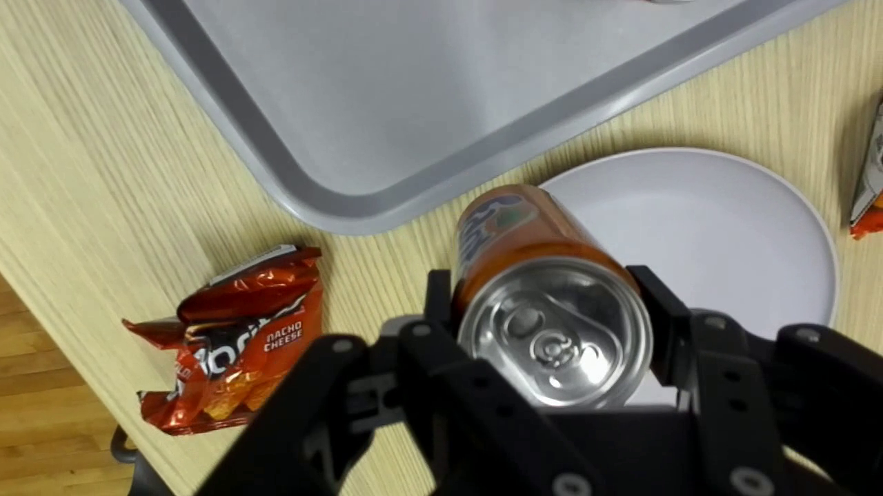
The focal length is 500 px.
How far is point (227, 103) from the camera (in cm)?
26.9
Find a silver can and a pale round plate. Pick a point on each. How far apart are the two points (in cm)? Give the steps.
Silver can: at (556, 319), depth ≈ 14.0 cm
Pale round plate: at (691, 214), depth ≈ 31.5 cm
Gap across the image ≈ 12.9 cm
Depth gap = 31.5 - 14.0 = 17.5 cm
Straight-line distance = sqrt(gap across the image^2 + depth gap^2) = sqrt(12.9^2 + 17.5^2) = 21.7 cm
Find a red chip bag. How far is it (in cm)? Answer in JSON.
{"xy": [243, 329], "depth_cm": 27.4}
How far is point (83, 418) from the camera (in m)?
1.357
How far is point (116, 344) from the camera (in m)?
0.355
